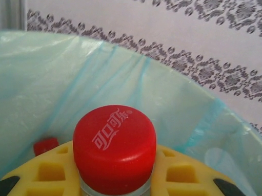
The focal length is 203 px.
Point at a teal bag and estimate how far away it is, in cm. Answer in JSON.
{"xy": [15, 101], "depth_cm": 19.5}
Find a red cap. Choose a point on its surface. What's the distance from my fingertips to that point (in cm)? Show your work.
Where the fingertips would meet: at (115, 155), depth ≈ 9.4 cm
Red cap: at (115, 148), depth ≈ 6.5 cm
Forward = object depth - fingertip depth = 6.5 - 9.4 = -2.9 cm
Right of the fingertips ≈ 0.0 cm
Down from the fingertips ≈ -1.3 cm
Straight-line distance = √(forward² + right² + down²) = √((-2.9)² + 0.0² + (-1.3)²) = 3.2 cm
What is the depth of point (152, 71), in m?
0.198
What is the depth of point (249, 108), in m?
0.463
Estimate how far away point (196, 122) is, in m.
0.178
